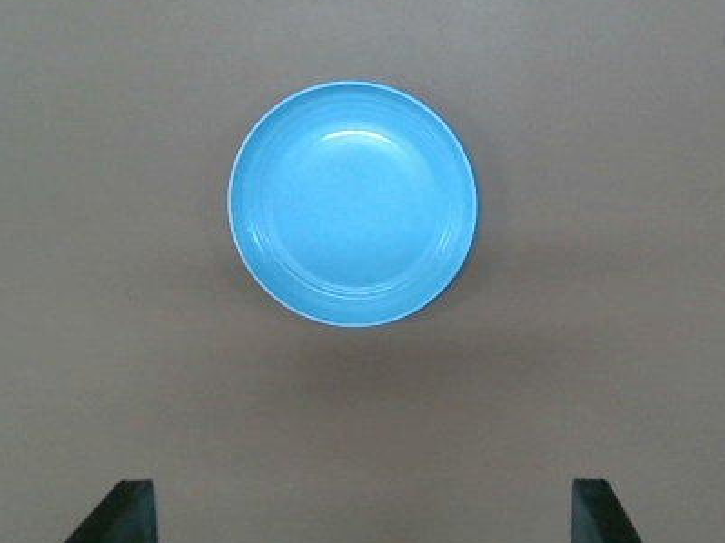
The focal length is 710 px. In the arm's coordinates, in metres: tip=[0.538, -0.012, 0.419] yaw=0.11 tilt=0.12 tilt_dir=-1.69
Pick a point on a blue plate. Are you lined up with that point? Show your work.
Blue plate: at (351, 191)
Spot straight below the gripper: (411, 199)
Gap right in the image ≈ -0.048 m
Gap up in the image ≈ 0.007 m
Image right, in the arm's axes = (cos(yaw), sin(yaw)) = (cos(0.11), sin(0.11)) = (0.994, 0.110)
Image up, in the arm's axes = (-sin(yaw), cos(yaw)) = (-0.110, 0.994)
Move = gap right × image right + gap up × image up = -0.048 × (0.994, 0.110) + 0.007 × (-0.110, 0.994) = (-0.048, 0.002) m
Target = tip + move = (0.538, -0.012) + (-0.048, 0.002) = (0.490, -0.010) m
Length of the move = √((-0.048)² + 0.002²) = 0.048 m
Lined up (within 0.02 m)? 0.048 ≥ 0.02, so no
